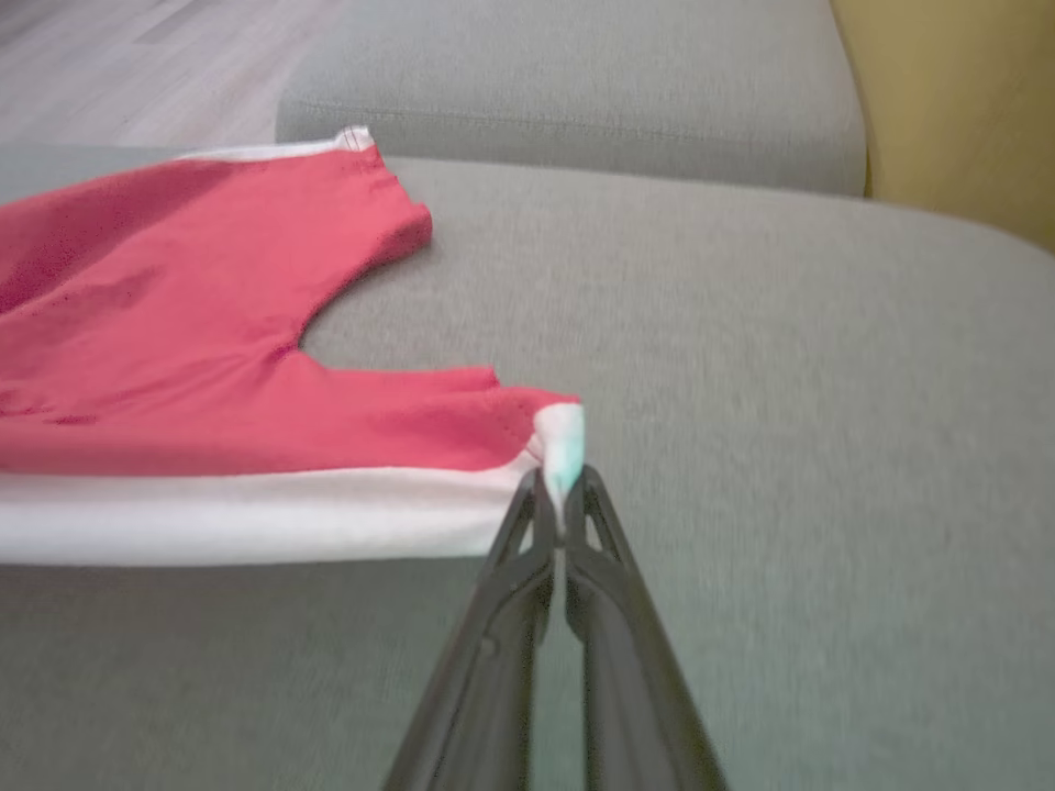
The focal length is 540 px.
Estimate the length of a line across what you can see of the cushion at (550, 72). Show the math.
Real size ≈ 50.5 cm
Opposite edges: (312, 51), (856, 99)
Apparent size = sqrt((856 - 312)^2 + (99 - 51)^2) = 546 px
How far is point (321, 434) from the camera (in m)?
0.19
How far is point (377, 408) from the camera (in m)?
0.20
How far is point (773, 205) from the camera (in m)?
0.34
